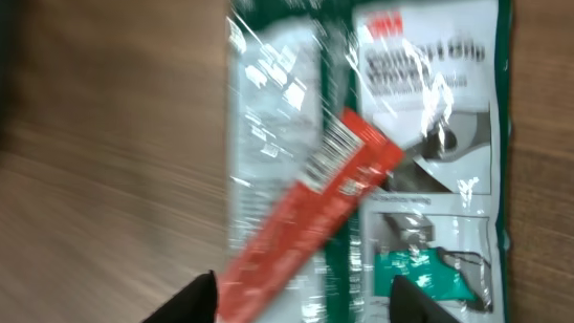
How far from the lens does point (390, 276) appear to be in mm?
153

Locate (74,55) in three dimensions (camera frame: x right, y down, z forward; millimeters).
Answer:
(-159, -80, 261)

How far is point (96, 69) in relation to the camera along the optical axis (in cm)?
25.1

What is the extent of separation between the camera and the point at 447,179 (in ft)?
0.483

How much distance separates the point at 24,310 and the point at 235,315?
0.680 ft

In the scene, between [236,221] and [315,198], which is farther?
[236,221]

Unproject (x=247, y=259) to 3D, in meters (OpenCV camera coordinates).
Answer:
(-0.020, 0.050, 0.175)

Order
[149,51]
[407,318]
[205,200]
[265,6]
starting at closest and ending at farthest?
[407,318], [265,6], [205,200], [149,51]

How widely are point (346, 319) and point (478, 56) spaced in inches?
5.34

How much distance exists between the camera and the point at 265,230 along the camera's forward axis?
17.2 cm

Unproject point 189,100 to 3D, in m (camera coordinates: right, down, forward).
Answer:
(-0.061, -0.038, 0.215)

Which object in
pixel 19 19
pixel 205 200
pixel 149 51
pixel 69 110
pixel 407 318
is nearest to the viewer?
pixel 407 318

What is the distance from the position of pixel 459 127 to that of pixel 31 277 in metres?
0.320

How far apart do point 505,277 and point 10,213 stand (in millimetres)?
351

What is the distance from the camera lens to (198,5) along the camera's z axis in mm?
216

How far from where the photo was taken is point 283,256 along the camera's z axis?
0.550 ft

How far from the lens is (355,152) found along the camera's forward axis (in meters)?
0.159

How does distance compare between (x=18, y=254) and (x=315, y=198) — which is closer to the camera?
(x=315, y=198)

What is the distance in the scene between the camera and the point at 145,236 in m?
0.225

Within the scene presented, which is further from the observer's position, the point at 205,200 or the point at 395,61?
the point at 205,200

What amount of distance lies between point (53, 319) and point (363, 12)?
11.83 inches

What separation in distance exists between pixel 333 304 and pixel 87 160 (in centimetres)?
20.1

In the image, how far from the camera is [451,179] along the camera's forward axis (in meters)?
0.147
